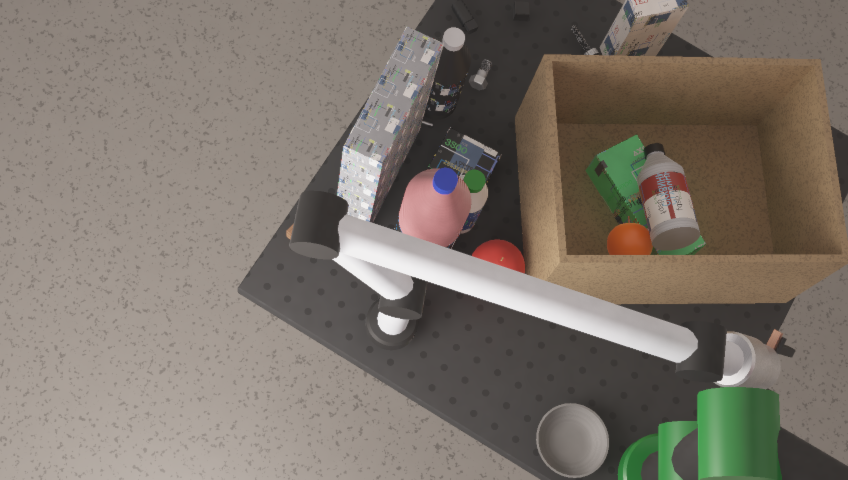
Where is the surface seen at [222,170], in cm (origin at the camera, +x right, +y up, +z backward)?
(-42.7, 14.7, -253.3)

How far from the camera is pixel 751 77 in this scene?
5.656ft

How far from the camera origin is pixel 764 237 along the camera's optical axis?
6.043 ft

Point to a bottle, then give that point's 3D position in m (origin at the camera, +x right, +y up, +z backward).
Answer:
(449, 75), at (0.036, 0.234, -1.700)

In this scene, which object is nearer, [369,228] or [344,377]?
[369,228]

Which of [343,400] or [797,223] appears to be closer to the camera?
[797,223]

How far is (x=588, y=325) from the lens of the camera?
4.648 ft

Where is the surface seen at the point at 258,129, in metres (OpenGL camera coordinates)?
(-0.356, 0.237, -2.570)

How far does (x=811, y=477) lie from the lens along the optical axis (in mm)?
1318

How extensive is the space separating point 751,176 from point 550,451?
1.796ft

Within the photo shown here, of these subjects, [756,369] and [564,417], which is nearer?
[756,369]

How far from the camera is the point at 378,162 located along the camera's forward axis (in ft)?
4.909

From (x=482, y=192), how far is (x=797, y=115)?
48.6 centimetres

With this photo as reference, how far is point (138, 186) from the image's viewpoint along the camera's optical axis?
2501 millimetres

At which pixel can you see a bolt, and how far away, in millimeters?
(481, 76), 1846 millimeters

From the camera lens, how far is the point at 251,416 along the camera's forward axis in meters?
2.384

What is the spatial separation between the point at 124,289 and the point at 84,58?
0.526 m

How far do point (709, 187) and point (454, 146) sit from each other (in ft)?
1.331

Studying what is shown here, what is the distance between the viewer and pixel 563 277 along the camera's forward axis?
1.630m
